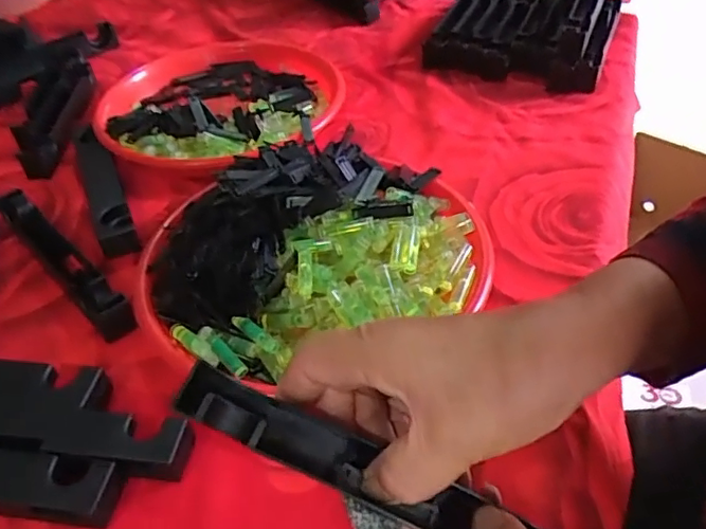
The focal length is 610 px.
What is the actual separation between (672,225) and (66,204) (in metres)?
0.50

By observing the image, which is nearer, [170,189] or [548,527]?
[548,527]

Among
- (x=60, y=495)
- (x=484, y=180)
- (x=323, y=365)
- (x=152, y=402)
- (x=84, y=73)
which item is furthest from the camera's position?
(x=84, y=73)

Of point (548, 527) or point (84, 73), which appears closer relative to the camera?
point (548, 527)

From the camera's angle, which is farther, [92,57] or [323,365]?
[92,57]

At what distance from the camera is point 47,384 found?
0.39 m

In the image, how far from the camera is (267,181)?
45.4 centimetres

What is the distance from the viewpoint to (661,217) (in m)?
1.31

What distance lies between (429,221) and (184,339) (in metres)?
0.20

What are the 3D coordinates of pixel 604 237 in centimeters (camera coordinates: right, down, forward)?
(20.4, -2.2, 49.3)

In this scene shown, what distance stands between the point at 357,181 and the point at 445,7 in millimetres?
478

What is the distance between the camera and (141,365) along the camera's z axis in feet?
1.38

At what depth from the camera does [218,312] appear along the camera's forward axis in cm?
40.8

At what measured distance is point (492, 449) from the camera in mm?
230

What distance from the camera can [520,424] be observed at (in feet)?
0.75

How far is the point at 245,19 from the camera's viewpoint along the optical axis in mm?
828

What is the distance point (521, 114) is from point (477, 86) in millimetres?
73

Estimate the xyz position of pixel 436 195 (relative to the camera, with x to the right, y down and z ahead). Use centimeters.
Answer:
(6.8, -5.6, 49.2)

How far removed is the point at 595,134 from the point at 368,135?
222mm

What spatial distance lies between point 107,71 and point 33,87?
3.32 inches

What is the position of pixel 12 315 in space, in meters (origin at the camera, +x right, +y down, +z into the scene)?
(-0.251, 0.038, 0.449)

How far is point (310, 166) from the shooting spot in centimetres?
47.5

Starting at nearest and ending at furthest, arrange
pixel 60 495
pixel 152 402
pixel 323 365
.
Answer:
pixel 323 365 < pixel 60 495 < pixel 152 402
